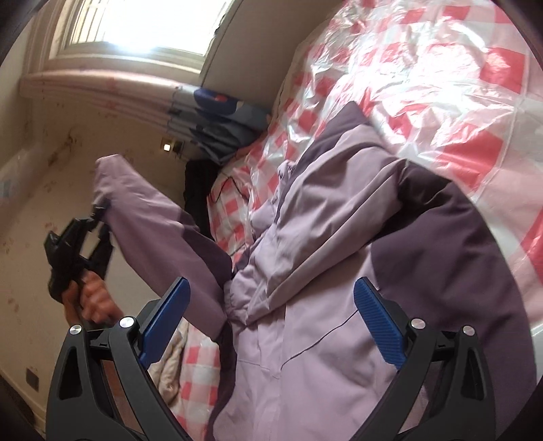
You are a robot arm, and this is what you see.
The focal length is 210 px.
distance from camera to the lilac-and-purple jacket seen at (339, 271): 20.4 centimetres
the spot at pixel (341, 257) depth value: 20.1 centimetres
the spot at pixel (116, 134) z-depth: 99.3 centimetres
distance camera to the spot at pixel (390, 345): 6.5 centimetres
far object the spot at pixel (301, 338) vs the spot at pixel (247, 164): the spot at pixel (247, 164)
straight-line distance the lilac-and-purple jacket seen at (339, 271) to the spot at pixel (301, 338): 9.2 centimetres
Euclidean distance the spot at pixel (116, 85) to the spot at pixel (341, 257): 115.9 centimetres
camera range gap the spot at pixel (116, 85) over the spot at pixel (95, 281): 42.3 centimetres
